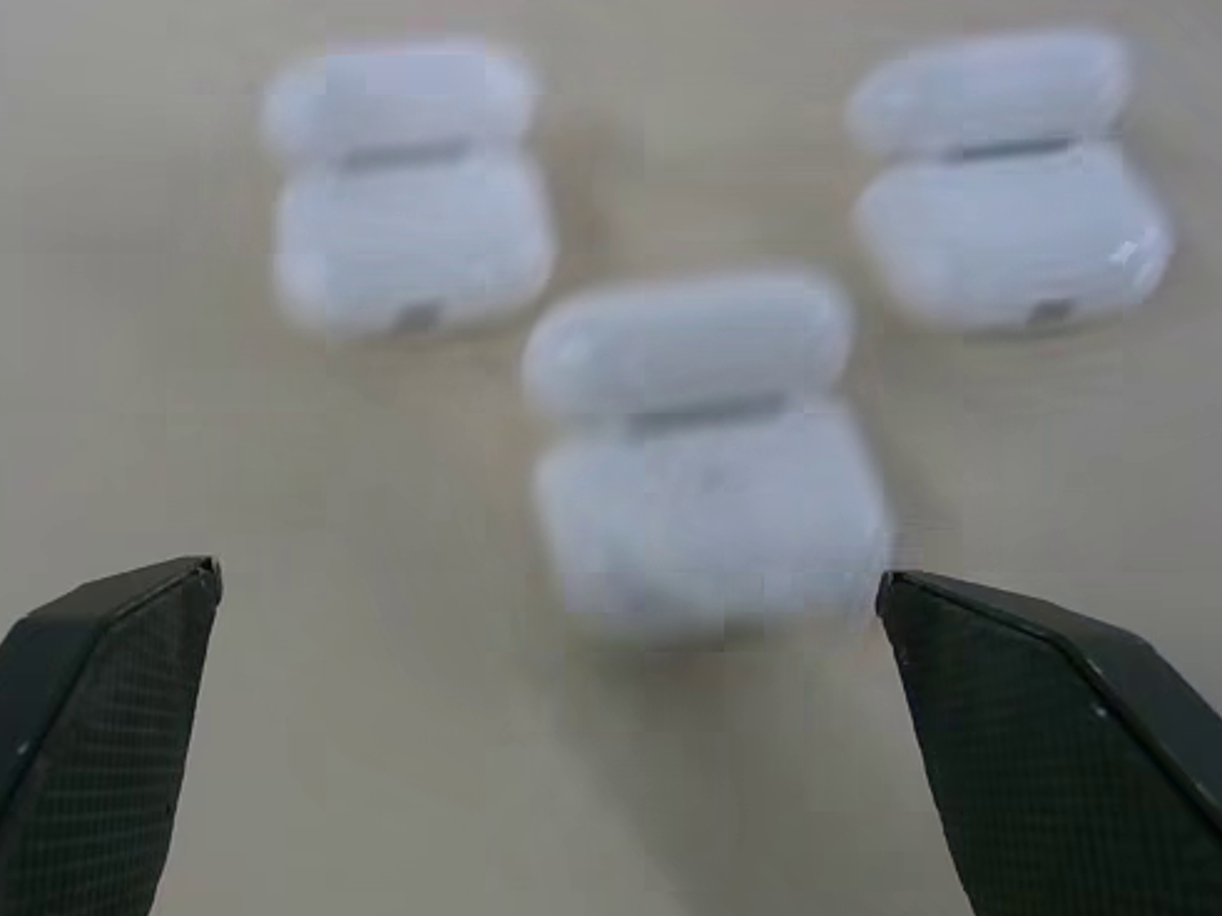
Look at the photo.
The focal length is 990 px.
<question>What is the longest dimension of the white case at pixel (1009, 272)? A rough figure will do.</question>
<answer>2 in</answer>
